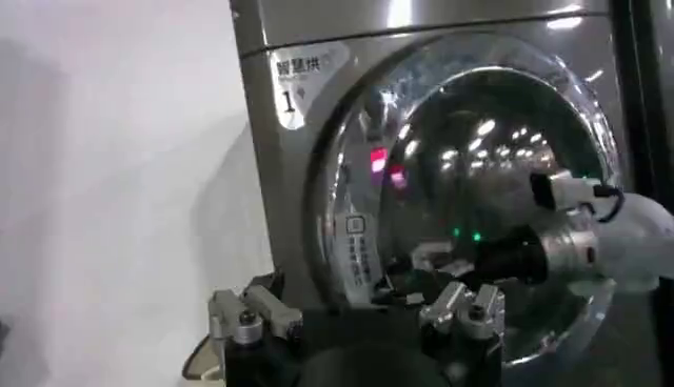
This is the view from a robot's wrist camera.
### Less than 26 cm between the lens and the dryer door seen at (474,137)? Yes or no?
No

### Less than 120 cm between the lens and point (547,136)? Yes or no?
Yes

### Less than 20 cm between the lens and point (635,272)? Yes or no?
No

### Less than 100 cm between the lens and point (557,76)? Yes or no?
Yes

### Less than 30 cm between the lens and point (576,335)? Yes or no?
No

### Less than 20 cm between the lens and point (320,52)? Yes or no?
No

